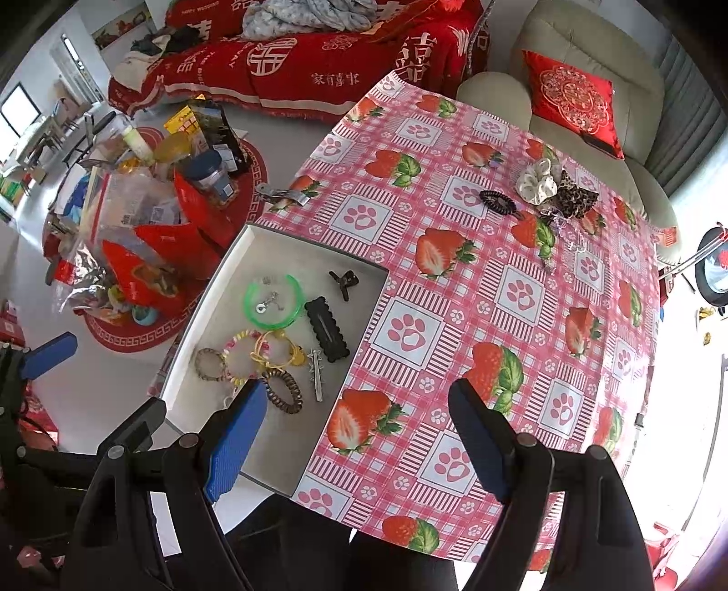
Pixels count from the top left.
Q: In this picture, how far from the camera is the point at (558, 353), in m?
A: 0.319 m
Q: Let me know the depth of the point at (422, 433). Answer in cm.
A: 30.2 cm
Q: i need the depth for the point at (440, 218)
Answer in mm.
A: 384 mm
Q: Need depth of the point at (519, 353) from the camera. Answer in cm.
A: 32.4 cm
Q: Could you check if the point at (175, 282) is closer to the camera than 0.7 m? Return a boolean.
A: true
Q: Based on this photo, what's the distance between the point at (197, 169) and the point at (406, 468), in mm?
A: 716 mm
